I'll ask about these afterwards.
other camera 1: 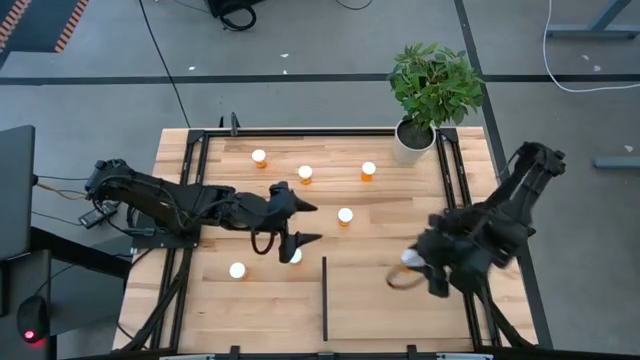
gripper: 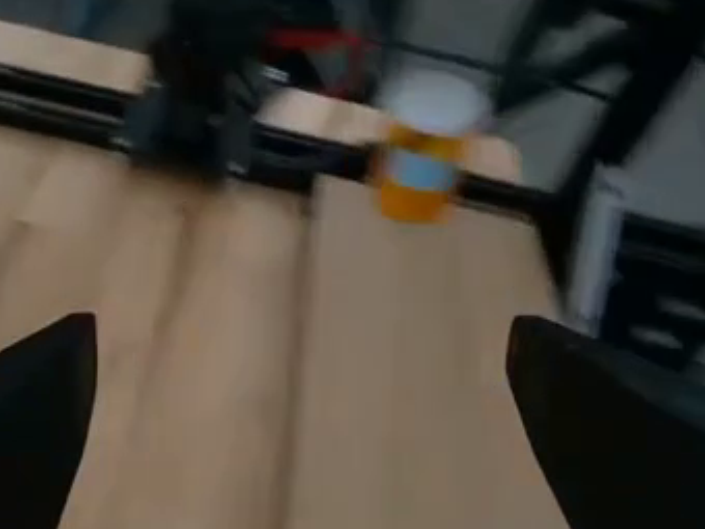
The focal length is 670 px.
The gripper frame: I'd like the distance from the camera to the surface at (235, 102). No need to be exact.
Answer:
62 cm
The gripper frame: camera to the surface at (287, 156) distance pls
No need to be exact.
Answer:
67 cm
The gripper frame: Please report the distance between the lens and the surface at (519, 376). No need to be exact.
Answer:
11 cm
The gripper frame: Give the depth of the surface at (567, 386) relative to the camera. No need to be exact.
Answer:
10 cm
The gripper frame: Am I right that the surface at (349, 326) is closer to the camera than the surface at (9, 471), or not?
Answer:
nope
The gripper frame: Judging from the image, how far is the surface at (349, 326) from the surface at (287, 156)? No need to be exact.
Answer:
24 cm
